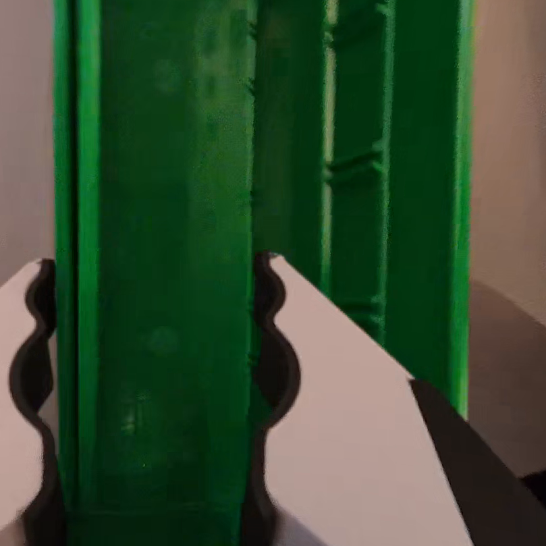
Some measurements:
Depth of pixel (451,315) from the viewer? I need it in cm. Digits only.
16.0
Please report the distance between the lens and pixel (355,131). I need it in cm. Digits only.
19.0
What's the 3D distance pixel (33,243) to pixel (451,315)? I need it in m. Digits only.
0.163
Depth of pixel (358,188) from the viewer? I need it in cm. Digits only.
18.6
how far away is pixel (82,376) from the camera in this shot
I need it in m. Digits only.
0.110
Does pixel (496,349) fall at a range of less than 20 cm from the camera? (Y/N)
N.
